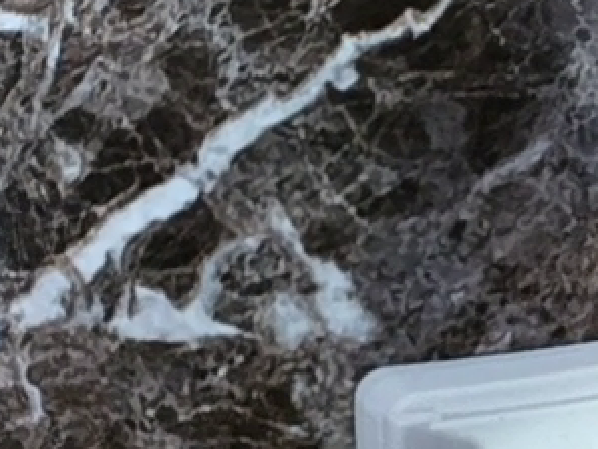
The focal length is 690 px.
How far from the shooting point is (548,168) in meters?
0.124

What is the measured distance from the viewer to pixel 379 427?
99 millimetres

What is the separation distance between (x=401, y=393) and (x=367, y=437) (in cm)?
1.1

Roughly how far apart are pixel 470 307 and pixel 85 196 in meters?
0.069

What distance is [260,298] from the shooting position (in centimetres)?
11.5

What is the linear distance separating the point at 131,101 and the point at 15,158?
0.022 meters

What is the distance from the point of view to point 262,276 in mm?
115

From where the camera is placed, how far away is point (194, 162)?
0.371 ft

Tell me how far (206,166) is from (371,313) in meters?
0.037

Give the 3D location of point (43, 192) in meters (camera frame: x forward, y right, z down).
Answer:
(0.109, -0.042, -0.004)

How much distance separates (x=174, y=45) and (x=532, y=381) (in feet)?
0.260

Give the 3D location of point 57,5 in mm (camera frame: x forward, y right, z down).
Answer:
(109, -42, -36)

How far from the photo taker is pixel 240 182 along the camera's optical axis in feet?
0.375

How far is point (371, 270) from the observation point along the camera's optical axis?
118mm

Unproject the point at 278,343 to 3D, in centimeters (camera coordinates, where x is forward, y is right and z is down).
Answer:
(11.5, -0.4, 2.0)

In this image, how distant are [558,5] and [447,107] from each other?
0.109ft

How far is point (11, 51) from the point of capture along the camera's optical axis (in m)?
0.108

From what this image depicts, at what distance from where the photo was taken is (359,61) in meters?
0.118
